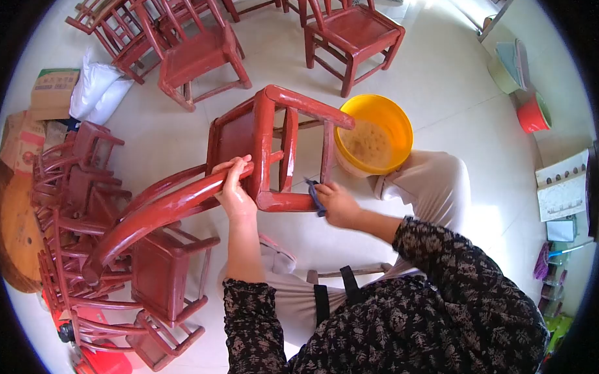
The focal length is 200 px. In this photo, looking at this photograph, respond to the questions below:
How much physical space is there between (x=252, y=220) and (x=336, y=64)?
1.057 metres

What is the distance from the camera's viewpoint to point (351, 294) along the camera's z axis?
0.385 m

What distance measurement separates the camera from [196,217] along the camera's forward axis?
0.842 meters

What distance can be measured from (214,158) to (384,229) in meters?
0.545

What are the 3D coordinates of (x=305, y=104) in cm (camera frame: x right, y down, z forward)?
(1.5, -19.0, 43.6)

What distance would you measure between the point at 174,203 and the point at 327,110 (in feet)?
1.342

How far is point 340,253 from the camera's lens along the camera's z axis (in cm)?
78.5

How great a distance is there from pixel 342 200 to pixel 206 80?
3.514 feet

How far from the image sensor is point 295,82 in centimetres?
123.8

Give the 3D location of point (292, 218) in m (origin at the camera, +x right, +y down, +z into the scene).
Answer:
(-0.029, 0.128, 0.798)

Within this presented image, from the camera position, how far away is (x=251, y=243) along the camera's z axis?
1.145 ft

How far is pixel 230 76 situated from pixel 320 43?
527mm

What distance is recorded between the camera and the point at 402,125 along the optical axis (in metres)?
0.603

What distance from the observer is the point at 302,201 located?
46.2cm

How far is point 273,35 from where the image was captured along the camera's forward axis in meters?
1.152

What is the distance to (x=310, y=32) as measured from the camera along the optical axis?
0.646 metres

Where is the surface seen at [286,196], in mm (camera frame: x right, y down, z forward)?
(-27, 21, 434)
